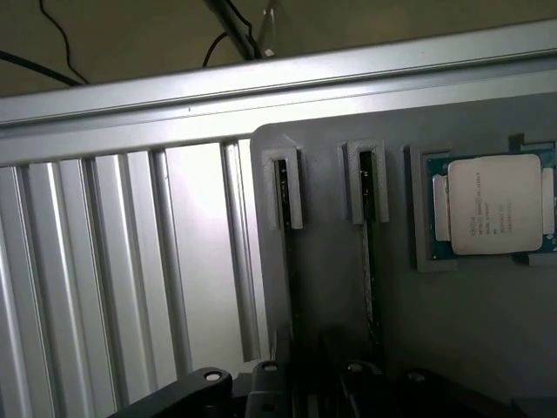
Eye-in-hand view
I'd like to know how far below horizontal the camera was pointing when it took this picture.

82°

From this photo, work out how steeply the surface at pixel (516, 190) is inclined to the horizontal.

1°

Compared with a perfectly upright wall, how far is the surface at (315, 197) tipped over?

87°

